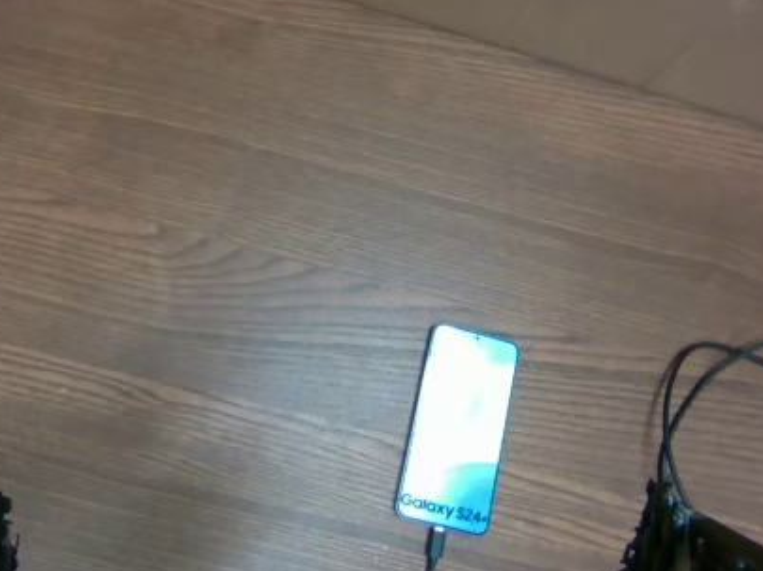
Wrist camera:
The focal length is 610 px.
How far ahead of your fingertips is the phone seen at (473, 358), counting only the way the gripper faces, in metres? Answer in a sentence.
Looking down the gripper's axis, the fingertips are behind the phone seen at (473, 358) by 0.365 metres.

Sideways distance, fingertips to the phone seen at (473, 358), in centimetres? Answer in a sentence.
Laterally, the phone seen at (473, 358) lies away from the gripper tips by 13.7 centimetres right.

